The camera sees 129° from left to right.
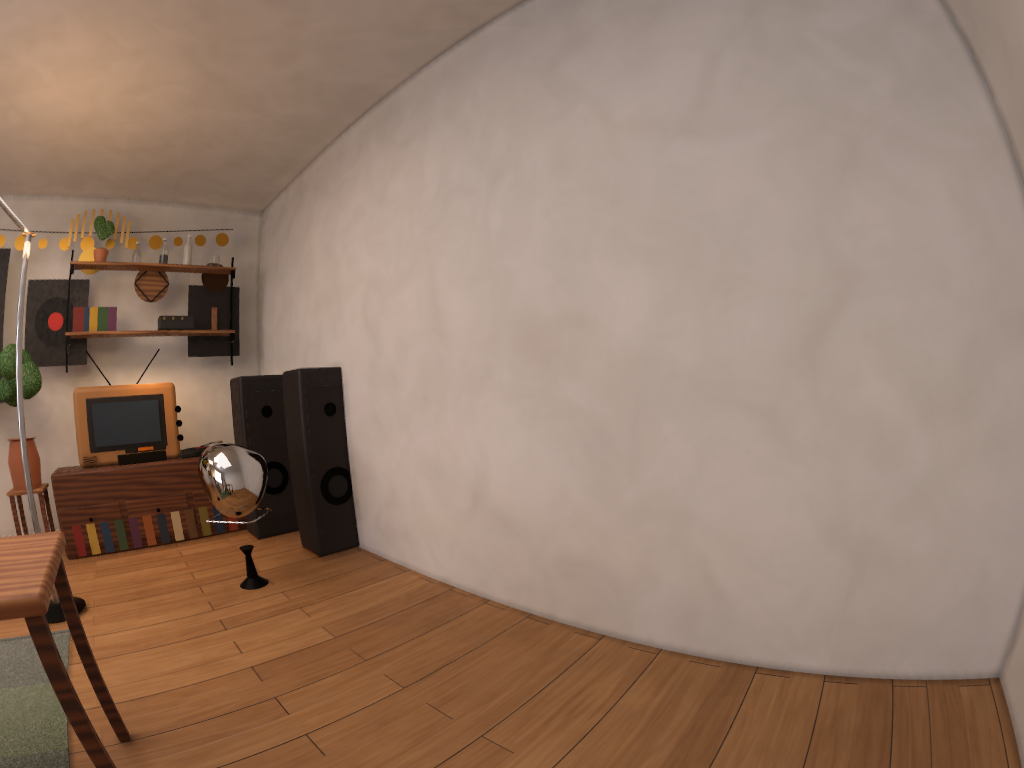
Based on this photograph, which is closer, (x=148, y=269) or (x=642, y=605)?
(x=642, y=605)

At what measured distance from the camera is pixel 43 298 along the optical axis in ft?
7.869

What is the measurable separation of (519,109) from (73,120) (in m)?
3.240

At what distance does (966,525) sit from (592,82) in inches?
88.43

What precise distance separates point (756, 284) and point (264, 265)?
460.8cm

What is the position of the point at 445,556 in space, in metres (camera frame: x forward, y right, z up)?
(2.468, -0.382, -0.991)

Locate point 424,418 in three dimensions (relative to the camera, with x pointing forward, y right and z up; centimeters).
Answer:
(251.0, -49.0, -19.3)

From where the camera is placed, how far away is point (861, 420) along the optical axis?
114.4cm

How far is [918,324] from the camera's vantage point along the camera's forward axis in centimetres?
100.0

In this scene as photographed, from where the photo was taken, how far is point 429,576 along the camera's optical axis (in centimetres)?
258.5

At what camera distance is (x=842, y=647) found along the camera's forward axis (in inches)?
44.54

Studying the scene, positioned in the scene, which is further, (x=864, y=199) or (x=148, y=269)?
(x=148, y=269)

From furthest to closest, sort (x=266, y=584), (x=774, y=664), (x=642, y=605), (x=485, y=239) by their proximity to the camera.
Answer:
(x=266, y=584), (x=485, y=239), (x=642, y=605), (x=774, y=664)

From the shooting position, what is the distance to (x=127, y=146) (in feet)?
7.740

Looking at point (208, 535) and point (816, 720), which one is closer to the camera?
point (816, 720)

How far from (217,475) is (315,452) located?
32.42 inches

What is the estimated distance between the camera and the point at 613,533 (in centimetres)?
176.5

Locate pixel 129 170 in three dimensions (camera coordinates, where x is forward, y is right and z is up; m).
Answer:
(2.691, -3.374, 1.883)

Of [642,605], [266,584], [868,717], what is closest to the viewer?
[868,717]

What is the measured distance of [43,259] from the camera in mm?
2496

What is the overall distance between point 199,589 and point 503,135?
3.162 metres

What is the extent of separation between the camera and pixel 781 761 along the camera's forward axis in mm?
835

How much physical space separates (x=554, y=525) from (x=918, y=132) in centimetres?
213.1
